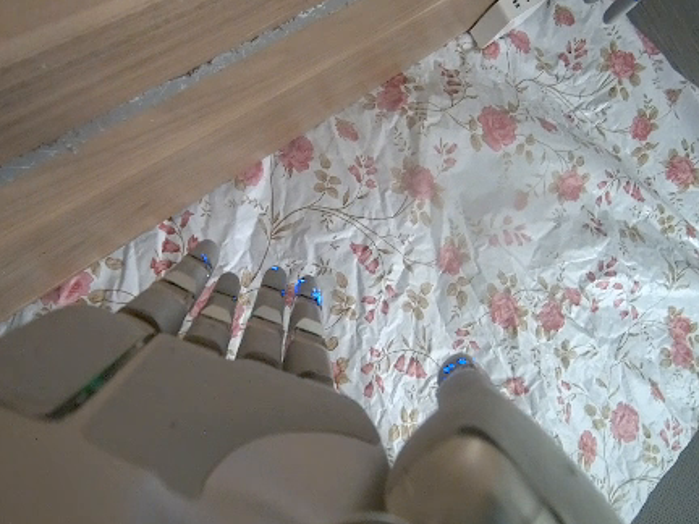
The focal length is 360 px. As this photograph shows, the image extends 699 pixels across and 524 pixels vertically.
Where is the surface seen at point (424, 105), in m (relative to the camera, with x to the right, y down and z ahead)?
(0.126, -0.254, 0.683)

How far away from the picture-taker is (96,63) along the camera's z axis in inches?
7.44

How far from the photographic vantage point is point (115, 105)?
22.6 cm

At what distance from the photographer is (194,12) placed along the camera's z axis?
21.4 centimetres

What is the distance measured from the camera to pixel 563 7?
882 mm

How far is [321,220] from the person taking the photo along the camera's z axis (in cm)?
56.9

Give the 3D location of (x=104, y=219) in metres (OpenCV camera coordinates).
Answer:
(-0.255, -0.041, 0.342)

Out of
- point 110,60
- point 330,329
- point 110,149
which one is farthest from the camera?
point 330,329

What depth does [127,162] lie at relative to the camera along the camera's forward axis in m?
0.29

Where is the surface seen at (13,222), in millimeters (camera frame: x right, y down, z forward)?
(-260, -29, 244)

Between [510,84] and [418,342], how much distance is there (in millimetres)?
527

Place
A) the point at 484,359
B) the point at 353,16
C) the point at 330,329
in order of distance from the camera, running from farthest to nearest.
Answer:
the point at 484,359
the point at 330,329
the point at 353,16

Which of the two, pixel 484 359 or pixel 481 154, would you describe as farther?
pixel 481 154

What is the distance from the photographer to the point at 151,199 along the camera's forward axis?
1.270 ft

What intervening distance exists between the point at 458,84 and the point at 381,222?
0.32 meters

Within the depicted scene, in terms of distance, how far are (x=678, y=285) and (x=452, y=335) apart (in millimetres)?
506

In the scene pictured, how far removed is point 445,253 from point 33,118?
0.56m

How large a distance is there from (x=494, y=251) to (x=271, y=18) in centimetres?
51.0

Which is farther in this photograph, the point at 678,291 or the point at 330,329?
the point at 678,291

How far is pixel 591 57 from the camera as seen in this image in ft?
2.92

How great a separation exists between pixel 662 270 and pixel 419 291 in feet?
1.70

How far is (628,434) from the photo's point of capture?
723 mm

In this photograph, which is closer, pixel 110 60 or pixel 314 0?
pixel 110 60
